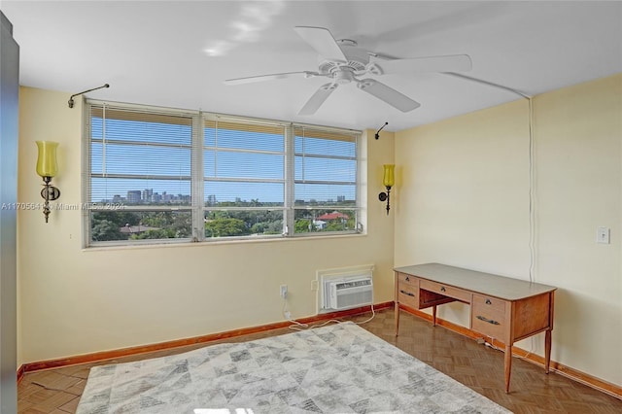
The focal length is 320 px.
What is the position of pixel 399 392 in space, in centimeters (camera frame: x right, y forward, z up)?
(66, 239, -137)

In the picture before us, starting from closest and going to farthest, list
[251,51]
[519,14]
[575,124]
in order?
[519,14] < [251,51] < [575,124]

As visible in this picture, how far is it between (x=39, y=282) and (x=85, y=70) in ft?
5.81

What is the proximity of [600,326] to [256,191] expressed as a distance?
330cm

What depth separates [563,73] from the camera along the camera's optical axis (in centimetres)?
239

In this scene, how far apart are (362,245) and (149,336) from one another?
259 centimetres

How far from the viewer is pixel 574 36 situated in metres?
1.86

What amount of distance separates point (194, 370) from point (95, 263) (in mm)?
1298

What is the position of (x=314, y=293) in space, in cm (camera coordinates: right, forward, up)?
(4, 389, -104)

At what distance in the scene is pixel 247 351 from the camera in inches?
120

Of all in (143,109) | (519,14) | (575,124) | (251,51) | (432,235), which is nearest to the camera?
(519,14)

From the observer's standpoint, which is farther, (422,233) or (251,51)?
(422,233)

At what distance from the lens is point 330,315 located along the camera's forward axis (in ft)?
13.0

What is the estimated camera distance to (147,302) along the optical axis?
3.08 metres

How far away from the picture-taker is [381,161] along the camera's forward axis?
4.38m

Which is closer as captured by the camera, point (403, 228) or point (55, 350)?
point (55, 350)

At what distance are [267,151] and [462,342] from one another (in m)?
2.91

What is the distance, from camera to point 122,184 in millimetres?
3129

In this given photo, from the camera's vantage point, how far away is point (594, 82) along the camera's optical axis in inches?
99.0

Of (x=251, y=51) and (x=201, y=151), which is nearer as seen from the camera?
(x=251, y=51)

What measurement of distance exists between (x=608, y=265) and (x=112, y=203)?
13.8 ft

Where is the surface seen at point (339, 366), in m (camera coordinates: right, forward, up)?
(0.24, 2.76, -1.36)

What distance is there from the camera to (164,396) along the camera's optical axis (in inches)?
92.0
